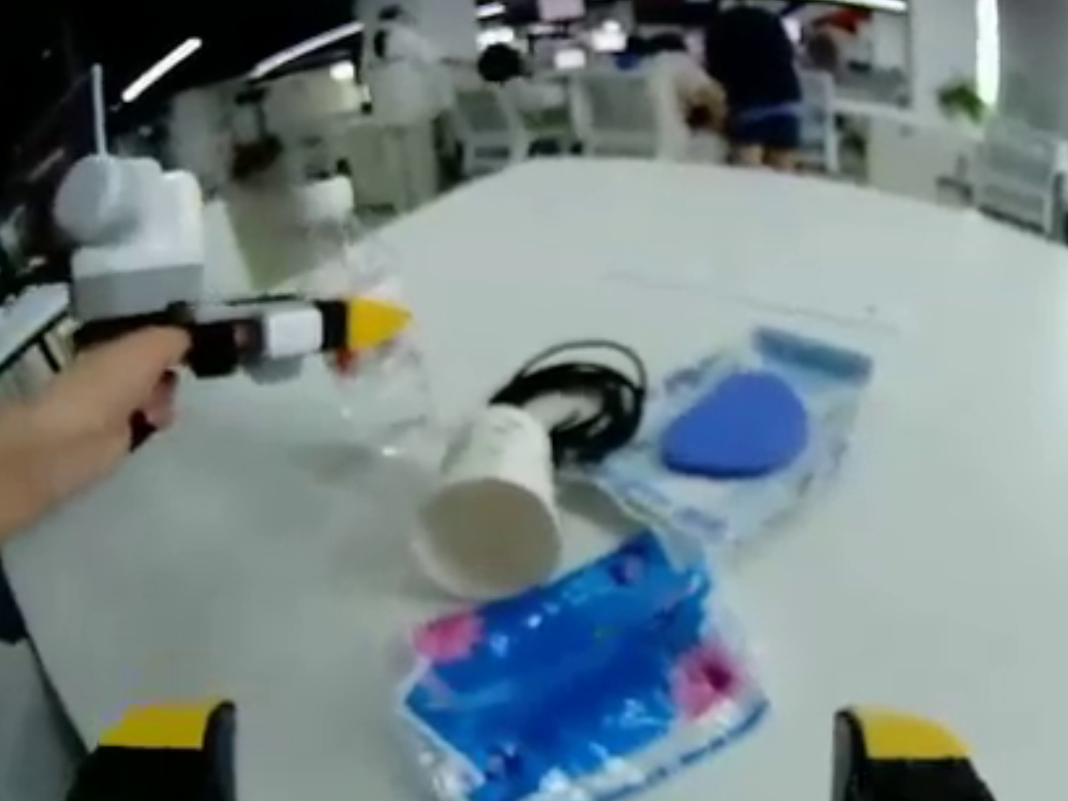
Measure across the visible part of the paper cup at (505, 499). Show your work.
Real size ≈ 6.0 cm
Edges: (416, 508), (554, 495)
Apparent size = √((554 − 416)² + (508 − 495)²) = 139 px
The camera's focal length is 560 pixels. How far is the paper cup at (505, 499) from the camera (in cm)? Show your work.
Distance from the camera = focal length × real size ÷ apparent size = 560 × 6.0 ÷ 139 = 24.2 cm
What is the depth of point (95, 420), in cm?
18.5
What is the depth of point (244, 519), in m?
0.33
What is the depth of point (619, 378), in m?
0.37
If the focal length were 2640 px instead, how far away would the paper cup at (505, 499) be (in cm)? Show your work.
Distance from the camera = focal length × real size ÷ apparent size = 2640 × 6.0 ÷ 139 = 114.0 cm
